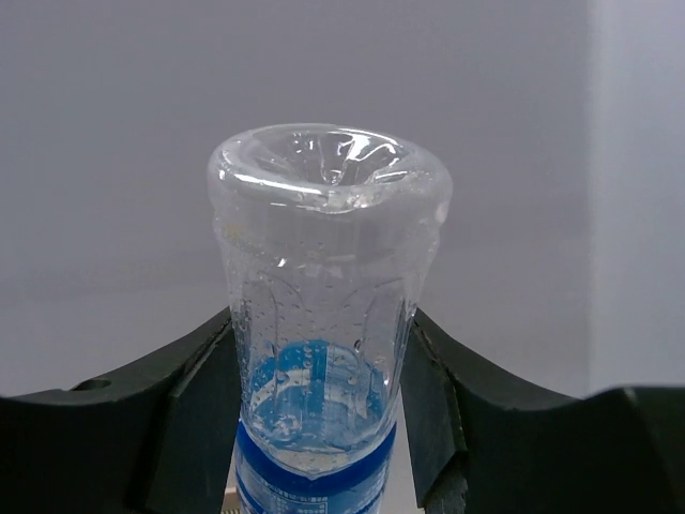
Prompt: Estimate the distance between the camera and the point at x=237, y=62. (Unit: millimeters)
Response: 458 mm.

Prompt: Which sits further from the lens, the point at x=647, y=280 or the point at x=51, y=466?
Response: The point at x=647, y=280.

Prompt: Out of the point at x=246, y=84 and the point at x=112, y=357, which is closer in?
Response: The point at x=246, y=84.

